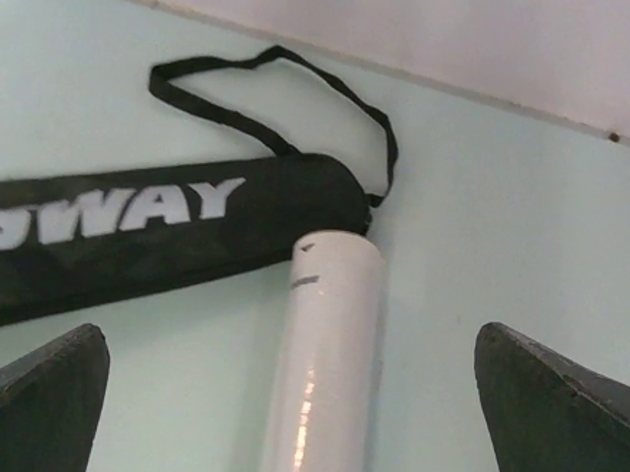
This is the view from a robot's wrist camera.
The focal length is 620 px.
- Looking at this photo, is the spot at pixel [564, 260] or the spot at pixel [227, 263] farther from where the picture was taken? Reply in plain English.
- The more distant is the spot at pixel [564, 260].
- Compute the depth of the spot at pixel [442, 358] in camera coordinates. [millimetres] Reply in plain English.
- The camera is 469 millimeters from the spot at pixel [442, 358].
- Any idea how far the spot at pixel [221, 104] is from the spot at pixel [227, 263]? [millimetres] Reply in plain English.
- About 184 millimeters, straight-line.
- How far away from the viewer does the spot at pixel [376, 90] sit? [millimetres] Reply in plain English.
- The camera is 620 millimeters from the spot at pixel [376, 90].
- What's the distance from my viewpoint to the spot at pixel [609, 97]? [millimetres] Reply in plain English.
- That's 614 millimeters.
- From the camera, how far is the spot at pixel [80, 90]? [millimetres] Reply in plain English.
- 564 millimeters, roughly.
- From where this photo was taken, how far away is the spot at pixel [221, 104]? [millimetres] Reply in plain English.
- About 582 millimeters from the camera.
